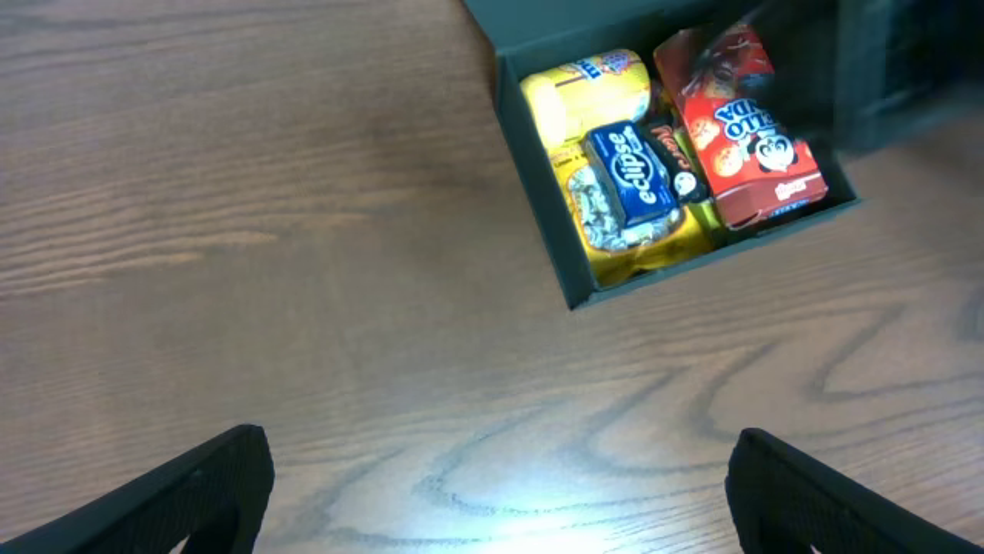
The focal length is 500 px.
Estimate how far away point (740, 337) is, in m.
0.396
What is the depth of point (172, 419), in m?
0.372
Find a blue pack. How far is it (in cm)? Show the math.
Pixel: (631, 170)
Endpoints: (607, 124), (656, 219)
Size in the image = √((656 - 607)² + (219 - 124)²) = 107 px
Real size ≈ 8.0 cm
Distance = focal length · real size / size in the image = 500 · 8.0 / 107 = 37.4 cm
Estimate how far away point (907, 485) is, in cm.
37.9
